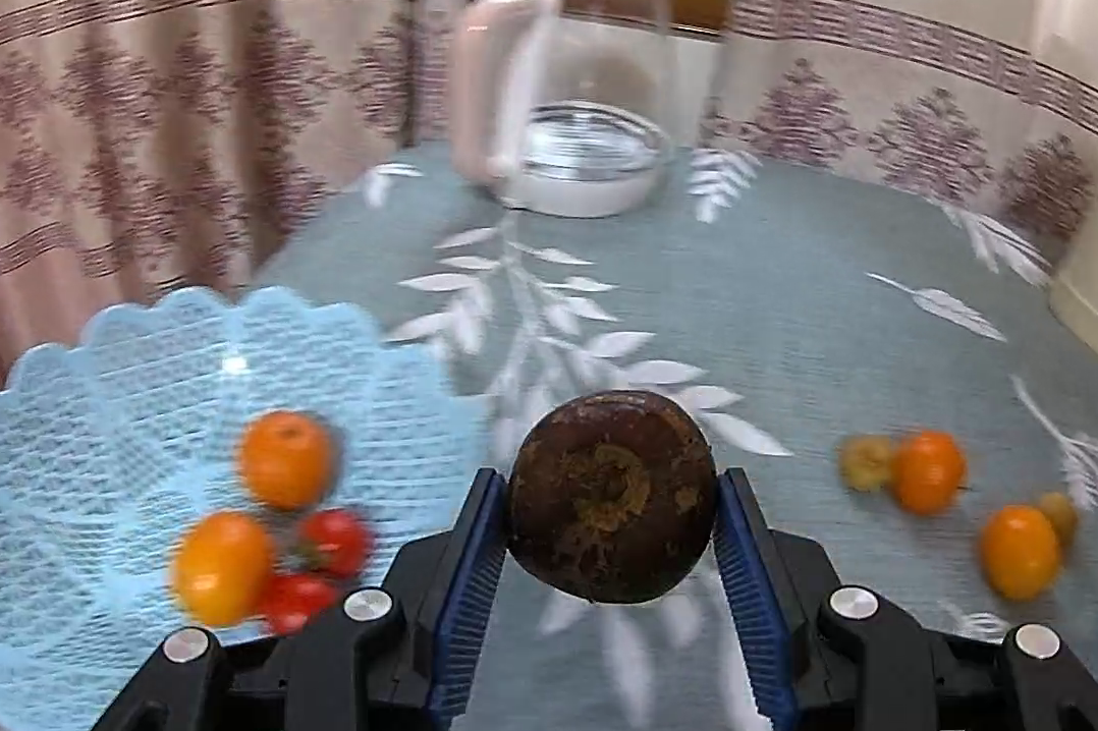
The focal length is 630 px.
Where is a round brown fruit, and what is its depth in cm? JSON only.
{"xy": [614, 488], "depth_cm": 10.8}
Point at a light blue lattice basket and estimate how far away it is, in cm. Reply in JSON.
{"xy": [105, 442], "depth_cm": 20.2}
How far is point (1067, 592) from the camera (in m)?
0.224
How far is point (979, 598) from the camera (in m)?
0.225
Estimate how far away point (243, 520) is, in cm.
17.7
